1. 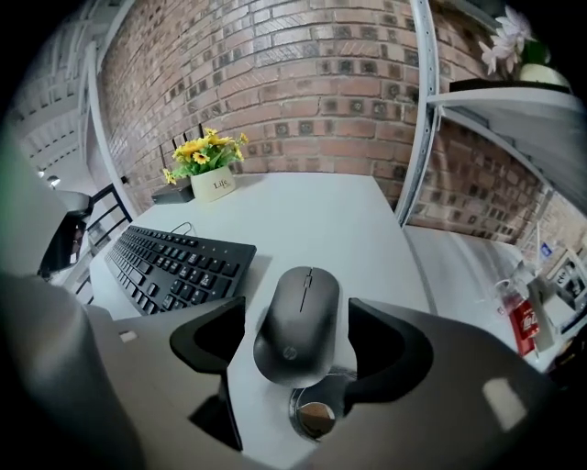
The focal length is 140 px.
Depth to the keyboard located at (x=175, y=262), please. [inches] 5.6 inches
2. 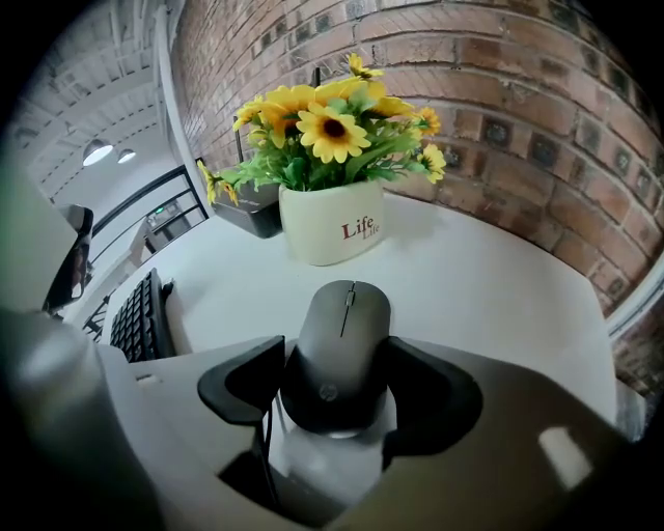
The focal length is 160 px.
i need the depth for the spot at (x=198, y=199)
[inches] 44.9 inches
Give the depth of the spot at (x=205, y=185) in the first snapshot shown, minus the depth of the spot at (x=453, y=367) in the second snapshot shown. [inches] 10.5 inches
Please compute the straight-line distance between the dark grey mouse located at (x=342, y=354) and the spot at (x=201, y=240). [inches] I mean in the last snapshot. 12.8 inches
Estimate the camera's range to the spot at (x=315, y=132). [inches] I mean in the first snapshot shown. 14.6 inches
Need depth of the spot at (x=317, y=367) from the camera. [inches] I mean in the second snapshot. 3.5 inches
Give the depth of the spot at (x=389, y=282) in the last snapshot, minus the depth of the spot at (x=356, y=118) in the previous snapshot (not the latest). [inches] -6.6 inches
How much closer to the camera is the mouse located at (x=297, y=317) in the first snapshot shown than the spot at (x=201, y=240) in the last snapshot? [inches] 5.9 inches
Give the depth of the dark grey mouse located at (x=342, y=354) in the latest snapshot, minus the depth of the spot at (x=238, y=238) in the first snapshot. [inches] -4.9 inches
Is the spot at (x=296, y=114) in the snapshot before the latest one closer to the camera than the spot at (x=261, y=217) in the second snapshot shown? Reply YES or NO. NO
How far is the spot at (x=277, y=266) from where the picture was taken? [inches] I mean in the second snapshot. 6.9 inches
